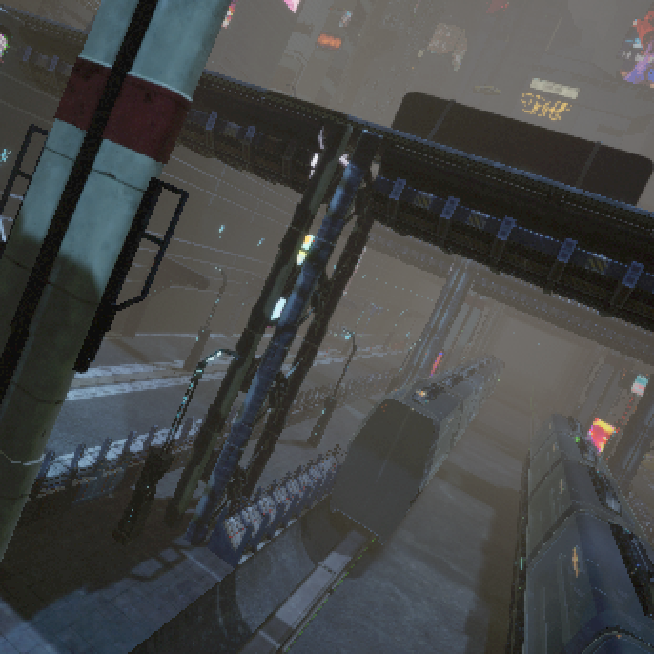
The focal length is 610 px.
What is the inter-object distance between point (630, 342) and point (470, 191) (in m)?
30.9

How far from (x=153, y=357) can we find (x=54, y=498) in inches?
665

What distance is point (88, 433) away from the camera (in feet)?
65.7

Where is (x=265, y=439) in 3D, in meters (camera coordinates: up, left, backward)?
(-3.37, 1.99, -19.04)

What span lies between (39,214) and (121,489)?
10.6m

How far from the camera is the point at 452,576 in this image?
86.0 feet

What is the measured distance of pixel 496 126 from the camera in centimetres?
2005

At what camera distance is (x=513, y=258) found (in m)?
14.8

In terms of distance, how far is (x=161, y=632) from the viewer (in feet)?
44.5

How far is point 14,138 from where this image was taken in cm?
2100

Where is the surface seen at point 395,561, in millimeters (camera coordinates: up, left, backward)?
(-8847, -2401, -24991)

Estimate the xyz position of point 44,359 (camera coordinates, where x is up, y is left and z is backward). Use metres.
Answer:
(-0.53, 4.66, -9.56)

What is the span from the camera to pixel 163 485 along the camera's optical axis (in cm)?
1928

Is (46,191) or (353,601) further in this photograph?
(353,601)

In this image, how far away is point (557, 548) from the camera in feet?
66.7

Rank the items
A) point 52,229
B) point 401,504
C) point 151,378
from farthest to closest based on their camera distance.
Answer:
point 151,378 > point 401,504 > point 52,229

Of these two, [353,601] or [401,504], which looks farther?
[401,504]

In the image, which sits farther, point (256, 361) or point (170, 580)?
point (256, 361)

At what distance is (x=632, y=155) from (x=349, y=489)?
14.4m

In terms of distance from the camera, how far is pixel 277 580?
62.7ft

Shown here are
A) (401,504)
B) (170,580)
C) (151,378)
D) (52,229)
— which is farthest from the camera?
(151,378)

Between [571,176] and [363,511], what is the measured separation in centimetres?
1346

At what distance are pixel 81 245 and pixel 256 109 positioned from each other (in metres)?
8.57
